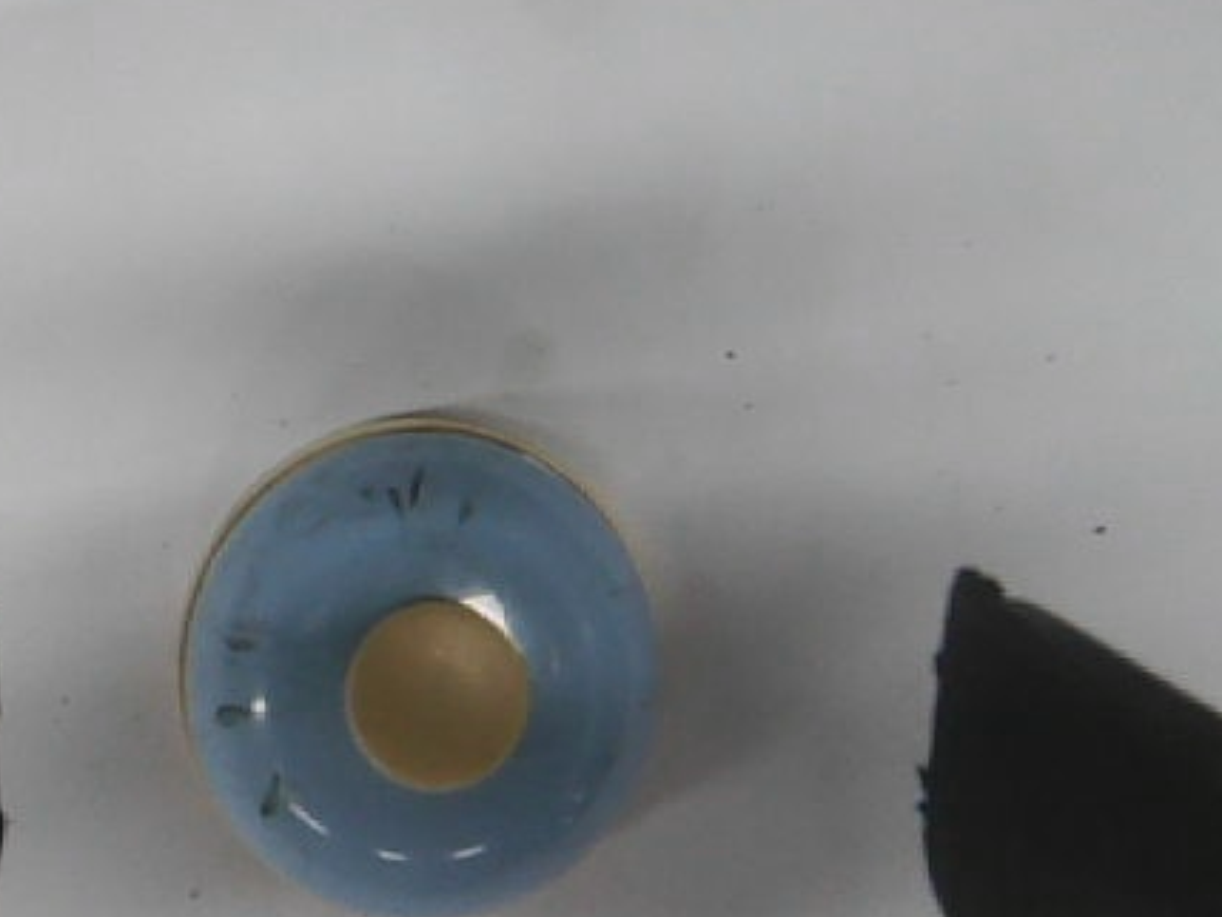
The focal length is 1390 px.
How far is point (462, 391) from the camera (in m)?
0.20
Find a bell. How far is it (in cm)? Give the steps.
Position in the image: (420, 664)
Edges: (325, 443), (513, 896)
Size in the image = sqrt((513 - 325)^2 + (896 - 443)^2) = 490 px
Real size ≈ 5.7 cm
Depth = focal length * real size / size in the image = 1390 * 5.7 / 490 = 16.2 cm
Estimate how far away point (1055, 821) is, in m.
0.09
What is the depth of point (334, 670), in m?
0.16
